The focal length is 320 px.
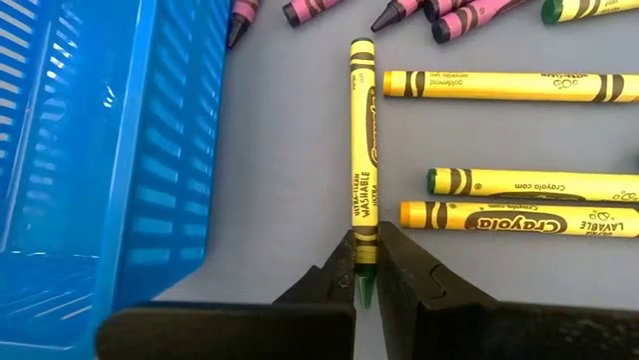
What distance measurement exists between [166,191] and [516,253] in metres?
0.104

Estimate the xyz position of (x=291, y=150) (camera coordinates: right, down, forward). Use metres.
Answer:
(-0.011, -0.012, 0.117)

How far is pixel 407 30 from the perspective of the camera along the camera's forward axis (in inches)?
4.63

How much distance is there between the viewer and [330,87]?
11.9 cm

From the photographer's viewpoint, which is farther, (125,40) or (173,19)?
(125,40)

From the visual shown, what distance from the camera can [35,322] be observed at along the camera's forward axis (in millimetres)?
69

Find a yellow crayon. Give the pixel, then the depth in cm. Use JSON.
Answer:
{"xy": [363, 150], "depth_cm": 10.7}

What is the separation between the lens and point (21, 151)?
13.4cm

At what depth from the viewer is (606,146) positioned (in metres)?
0.101

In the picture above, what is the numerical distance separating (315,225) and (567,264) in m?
0.079

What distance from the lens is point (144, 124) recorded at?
0.067 m

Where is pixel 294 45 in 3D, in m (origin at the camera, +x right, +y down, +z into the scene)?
(-0.011, -0.053, 0.124)

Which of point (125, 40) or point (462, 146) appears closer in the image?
point (462, 146)

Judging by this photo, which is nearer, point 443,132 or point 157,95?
point 157,95

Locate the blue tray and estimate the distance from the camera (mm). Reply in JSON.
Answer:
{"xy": [90, 159], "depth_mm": 129}

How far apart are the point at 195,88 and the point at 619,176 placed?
0.426 ft

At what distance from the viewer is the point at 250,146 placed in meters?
0.120

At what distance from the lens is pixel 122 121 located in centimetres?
6.5
